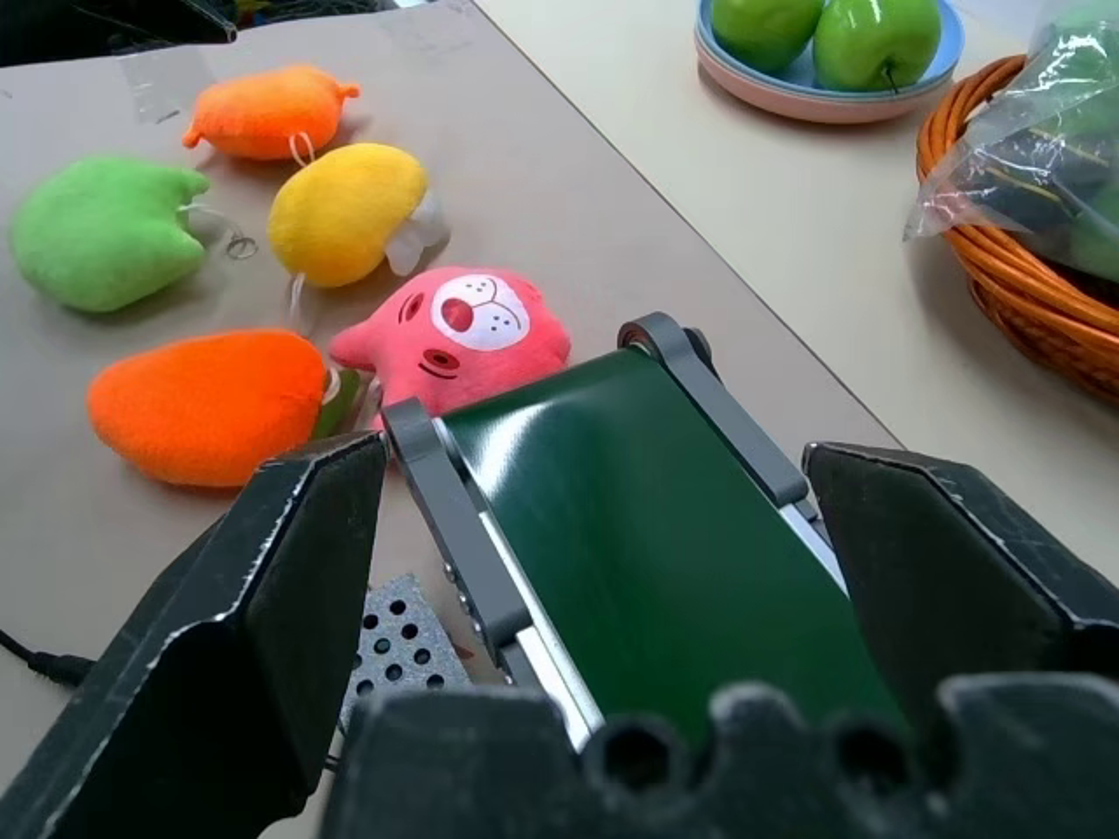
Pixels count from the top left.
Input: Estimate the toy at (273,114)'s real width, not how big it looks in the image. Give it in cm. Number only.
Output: 8.4
